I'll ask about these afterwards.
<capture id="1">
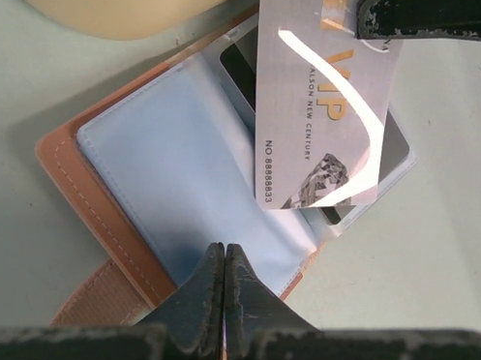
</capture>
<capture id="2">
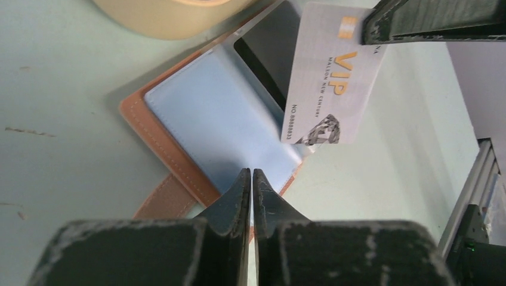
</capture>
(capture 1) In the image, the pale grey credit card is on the right.
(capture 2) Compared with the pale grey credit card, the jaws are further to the left in the image.
